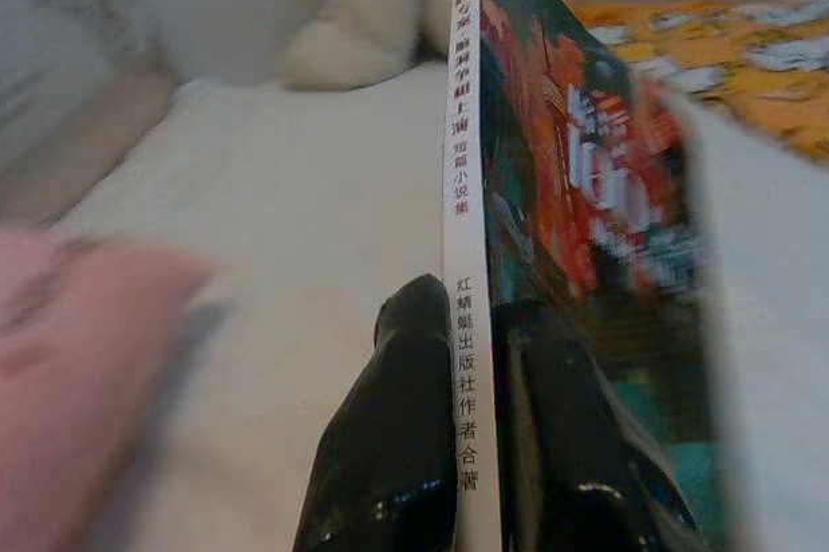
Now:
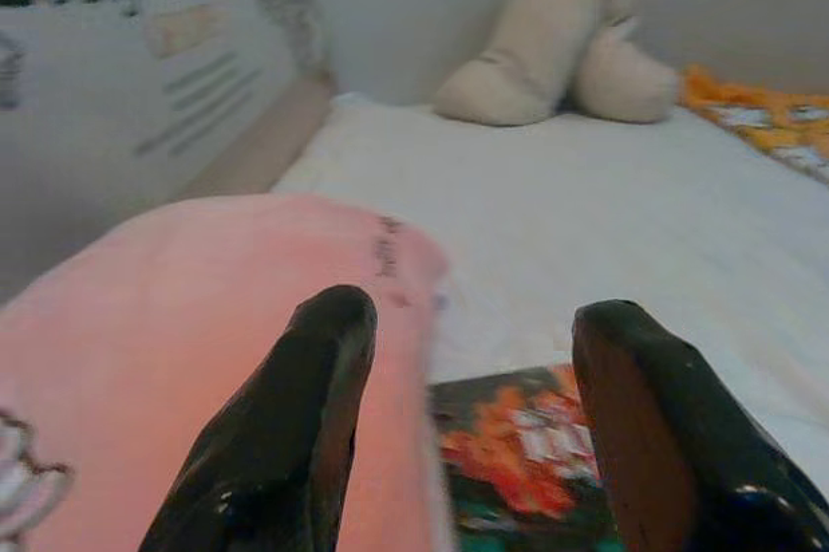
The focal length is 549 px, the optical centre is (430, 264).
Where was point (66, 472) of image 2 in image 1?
out of view
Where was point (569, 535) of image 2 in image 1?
out of view
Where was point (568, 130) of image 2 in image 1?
[417, 81]
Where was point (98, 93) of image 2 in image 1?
out of view
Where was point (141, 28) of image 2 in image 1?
out of view
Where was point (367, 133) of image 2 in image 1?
[199, 122]
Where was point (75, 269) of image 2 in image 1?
out of view
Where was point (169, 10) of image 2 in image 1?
out of view
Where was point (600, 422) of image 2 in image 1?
on the gripper
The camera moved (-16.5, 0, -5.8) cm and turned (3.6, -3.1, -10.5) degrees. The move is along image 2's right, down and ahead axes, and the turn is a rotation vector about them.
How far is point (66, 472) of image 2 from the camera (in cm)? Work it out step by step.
Same point in image 1: out of view, so can't triangulate
Estimated depth ≈ 20.2 cm
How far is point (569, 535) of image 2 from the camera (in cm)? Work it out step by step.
Same point in image 1: out of view, so can't triangulate
Estimated depth ≈ 30.2 cm
